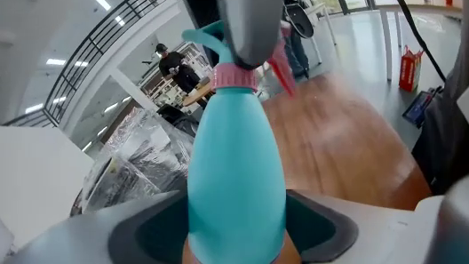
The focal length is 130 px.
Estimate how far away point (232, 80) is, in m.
0.07
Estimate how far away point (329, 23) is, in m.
1.60
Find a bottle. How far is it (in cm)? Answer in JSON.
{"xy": [236, 181], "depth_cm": 6.3}
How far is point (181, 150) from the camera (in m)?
0.64
